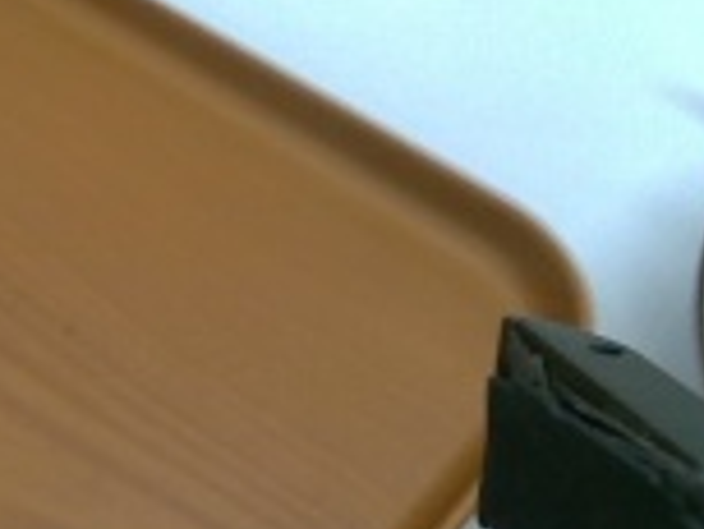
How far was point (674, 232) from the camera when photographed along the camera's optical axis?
256 mm

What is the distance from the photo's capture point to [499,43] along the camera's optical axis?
293 mm

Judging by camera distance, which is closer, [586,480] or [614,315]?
[586,480]

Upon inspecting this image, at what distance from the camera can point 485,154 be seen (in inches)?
10.43

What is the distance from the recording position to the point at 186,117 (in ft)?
0.83

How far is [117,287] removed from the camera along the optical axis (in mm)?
216

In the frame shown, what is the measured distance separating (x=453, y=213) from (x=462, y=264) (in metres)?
0.01

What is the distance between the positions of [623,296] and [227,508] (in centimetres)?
10.5

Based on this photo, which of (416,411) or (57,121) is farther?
(57,121)

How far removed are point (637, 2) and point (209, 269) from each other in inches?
6.24

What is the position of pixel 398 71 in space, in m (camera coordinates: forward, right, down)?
(0.280, 0.010, -0.051)

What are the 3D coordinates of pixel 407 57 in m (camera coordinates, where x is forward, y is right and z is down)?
(0.284, 0.013, -0.055)

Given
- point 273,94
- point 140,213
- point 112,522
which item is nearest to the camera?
point 112,522

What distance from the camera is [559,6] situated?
0.31 m

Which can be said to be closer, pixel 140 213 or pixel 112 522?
pixel 112 522

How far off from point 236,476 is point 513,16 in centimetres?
16.7

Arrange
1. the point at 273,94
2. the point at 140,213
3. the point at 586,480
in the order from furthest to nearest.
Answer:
1. the point at 273,94
2. the point at 140,213
3. the point at 586,480

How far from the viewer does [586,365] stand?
9.5 cm

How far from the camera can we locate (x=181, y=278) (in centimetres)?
22.1

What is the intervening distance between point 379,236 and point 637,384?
14.7 centimetres

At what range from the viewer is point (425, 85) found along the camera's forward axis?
279 mm

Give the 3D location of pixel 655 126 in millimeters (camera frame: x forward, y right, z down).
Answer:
(279, 73, -34)

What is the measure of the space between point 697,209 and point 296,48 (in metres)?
0.11
